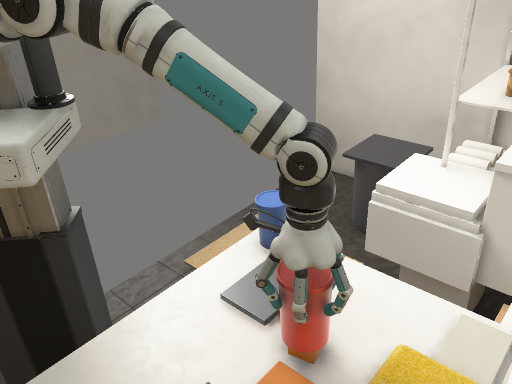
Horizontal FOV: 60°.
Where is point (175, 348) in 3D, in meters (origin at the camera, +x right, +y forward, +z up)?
(-0.144, 0.787, -0.280)

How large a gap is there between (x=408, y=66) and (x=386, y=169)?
72.6cm

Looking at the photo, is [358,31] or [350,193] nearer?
[358,31]

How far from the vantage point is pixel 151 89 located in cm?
431.8

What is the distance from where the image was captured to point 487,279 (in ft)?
5.472

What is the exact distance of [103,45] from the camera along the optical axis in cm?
56.3

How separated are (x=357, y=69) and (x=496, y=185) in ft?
5.003

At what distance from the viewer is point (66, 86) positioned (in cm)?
367.8

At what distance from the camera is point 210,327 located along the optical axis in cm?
82.7

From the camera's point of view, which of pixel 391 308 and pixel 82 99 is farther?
pixel 82 99

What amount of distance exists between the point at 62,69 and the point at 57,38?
24.1 centimetres

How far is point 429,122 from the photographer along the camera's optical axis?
2.638m

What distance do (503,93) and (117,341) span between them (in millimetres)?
1769

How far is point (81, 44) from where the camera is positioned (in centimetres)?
367.0

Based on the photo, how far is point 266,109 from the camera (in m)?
0.544

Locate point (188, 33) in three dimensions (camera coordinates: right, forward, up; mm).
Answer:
(-85, 556, 200)

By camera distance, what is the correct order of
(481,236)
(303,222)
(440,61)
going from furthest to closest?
(440,61)
(481,236)
(303,222)

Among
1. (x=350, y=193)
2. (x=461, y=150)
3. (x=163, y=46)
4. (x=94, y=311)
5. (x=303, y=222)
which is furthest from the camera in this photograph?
(x=350, y=193)

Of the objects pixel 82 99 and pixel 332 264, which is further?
pixel 82 99

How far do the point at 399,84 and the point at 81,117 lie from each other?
267.8cm

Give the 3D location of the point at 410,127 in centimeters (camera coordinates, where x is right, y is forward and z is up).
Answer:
(95.9, 273.1, 40.0)

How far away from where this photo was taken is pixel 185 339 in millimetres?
805

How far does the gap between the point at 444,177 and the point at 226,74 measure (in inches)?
60.41
